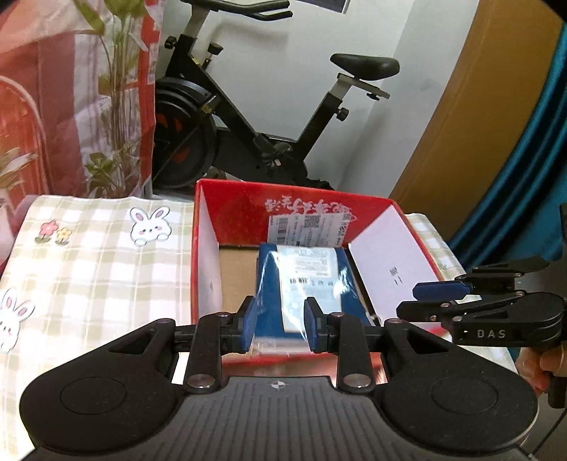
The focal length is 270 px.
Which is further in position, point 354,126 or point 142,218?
point 354,126

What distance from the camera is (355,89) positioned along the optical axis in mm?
1060

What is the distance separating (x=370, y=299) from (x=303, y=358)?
0.225m

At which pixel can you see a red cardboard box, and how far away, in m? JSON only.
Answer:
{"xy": [233, 209], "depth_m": 0.358}

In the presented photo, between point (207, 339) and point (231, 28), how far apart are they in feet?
4.176

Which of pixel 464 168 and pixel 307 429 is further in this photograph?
pixel 464 168

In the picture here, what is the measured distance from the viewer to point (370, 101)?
1.093 metres

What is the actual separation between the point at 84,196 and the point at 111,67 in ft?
1.151

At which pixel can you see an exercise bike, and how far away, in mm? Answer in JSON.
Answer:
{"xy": [236, 117], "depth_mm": 925}

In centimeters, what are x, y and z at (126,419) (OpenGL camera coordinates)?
(-3.3, -3.9, -4.1)

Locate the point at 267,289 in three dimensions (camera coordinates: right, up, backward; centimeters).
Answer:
(-1.6, -6.3, -33.8)

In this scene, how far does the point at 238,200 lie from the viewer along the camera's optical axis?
1.139 ft

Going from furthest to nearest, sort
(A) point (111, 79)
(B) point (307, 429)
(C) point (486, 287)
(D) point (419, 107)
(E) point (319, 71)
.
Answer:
(E) point (319, 71)
(D) point (419, 107)
(A) point (111, 79)
(C) point (486, 287)
(B) point (307, 429)

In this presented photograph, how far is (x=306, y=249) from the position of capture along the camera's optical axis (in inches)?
15.06

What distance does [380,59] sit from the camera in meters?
0.685

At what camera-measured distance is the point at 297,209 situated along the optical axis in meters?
0.378

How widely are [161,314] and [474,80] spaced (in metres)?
0.859

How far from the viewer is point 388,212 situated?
40.8 centimetres

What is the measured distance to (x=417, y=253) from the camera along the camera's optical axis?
1.132 ft
